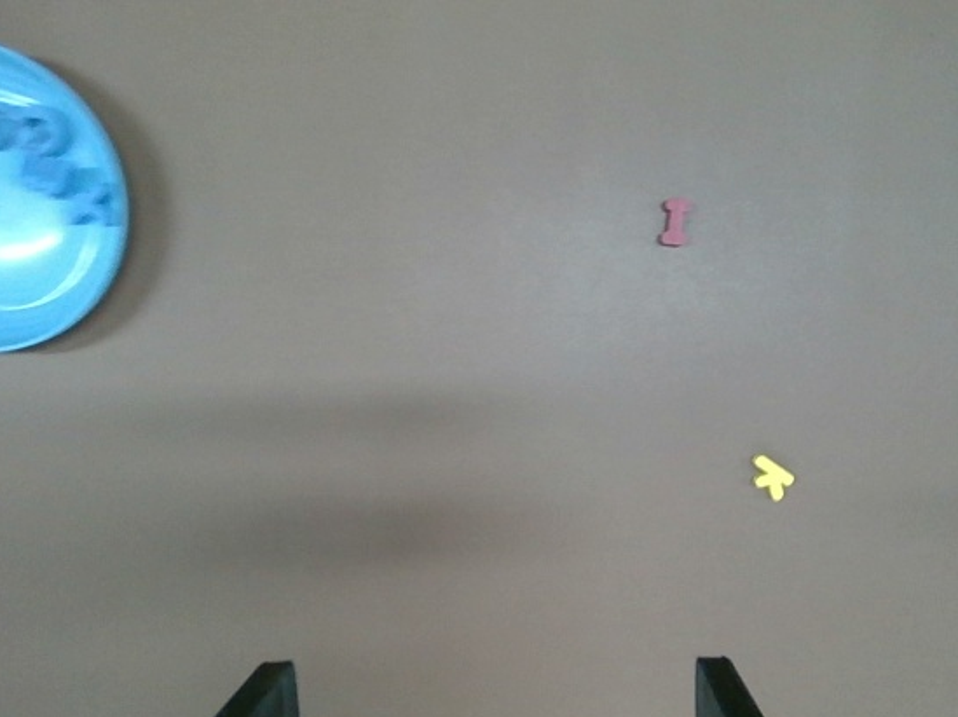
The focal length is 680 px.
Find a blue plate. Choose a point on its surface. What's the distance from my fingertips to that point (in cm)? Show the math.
Where the fingertips would meet: at (498, 667), depth ≈ 16.4 cm
Blue plate: at (53, 178), depth ≈ 45.5 cm
Ahead = object depth − fingertip depth = 45.5 − 16.4 = 29.1 cm
Right of the fingertips ≈ -32.2 cm
Down from the fingertips ≈ -22.5 cm
Total distance = √(ahead² + right² + down²) = √(29.1² + (-32.2)² + (-22.5)²) = 48.9 cm
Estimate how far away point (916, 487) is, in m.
0.515
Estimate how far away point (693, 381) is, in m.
0.497
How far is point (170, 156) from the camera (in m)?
0.461
